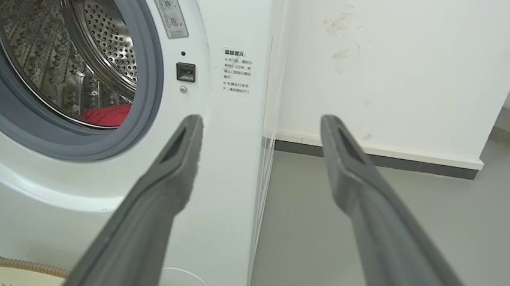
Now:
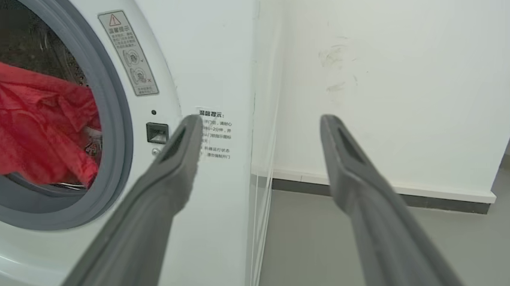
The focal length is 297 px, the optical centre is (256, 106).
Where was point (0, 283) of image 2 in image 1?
[36, 209]
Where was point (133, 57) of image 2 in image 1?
[168, 3]
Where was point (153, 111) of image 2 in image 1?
[182, 52]
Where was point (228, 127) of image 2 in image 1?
[249, 65]
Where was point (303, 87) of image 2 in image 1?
[308, 53]
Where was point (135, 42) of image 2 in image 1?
out of view
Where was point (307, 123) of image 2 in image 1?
[309, 89]
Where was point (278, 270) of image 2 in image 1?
[277, 218]
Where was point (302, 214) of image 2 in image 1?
[301, 172]
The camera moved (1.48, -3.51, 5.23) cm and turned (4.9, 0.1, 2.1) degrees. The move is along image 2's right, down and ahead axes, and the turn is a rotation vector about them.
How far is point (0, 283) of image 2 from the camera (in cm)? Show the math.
In image 1: (36, 209)
Lens distortion: too large to triangulate
Depth by eye ~ 41.7 cm
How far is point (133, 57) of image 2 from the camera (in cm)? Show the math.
In image 1: (168, 3)
Lens distortion: small
Corrected for the turn = (168, 3) rotated by (-4.9, -0.1, -2.1) degrees = (166, 34)
Parallax in x = 166 - 133 = 33 px
Pixels from centre = 166 - 256 = -90 px
Depth = (focal length * move right - pixels from centre * move ahead) / parallax = (297 * 1.48 - (-90) * 5.23) / 33 = (439.56 - (-470.7)) / 33 = 910.26 / 33 = 27.6 cm
